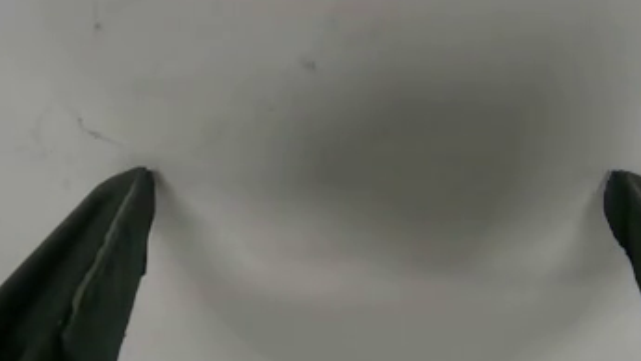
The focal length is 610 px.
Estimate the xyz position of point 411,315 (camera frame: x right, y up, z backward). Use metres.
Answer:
(0.027, -0.040, -0.177)

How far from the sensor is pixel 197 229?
153 millimetres

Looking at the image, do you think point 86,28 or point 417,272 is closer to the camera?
point 86,28

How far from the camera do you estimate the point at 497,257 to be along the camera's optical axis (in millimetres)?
157

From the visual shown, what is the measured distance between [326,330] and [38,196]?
89 millimetres

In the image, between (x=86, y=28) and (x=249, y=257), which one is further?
(x=249, y=257)

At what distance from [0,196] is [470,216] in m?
0.11

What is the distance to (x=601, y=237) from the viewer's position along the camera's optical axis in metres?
0.15

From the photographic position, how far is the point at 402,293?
17.0 cm

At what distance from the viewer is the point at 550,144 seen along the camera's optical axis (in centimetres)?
13.0

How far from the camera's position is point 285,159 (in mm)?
139

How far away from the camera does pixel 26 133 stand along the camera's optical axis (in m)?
0.14

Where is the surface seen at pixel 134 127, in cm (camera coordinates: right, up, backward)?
(-4.0, 1.2, -13.4)

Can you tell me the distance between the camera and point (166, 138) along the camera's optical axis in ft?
0.45

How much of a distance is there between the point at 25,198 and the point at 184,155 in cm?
4.3

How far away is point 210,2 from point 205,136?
3.1 centimetres
